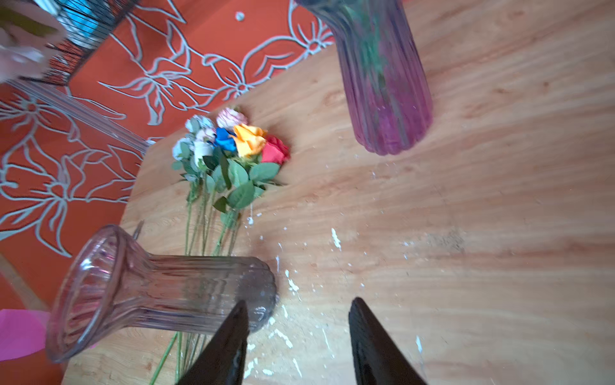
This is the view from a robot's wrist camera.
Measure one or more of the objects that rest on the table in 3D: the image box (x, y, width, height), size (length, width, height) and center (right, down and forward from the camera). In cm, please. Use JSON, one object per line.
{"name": "red artificial rose", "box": [261, 135, 29, 31], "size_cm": [4.8, 3.0, 4.5], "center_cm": [-5.7, -7.0, 40.4]}

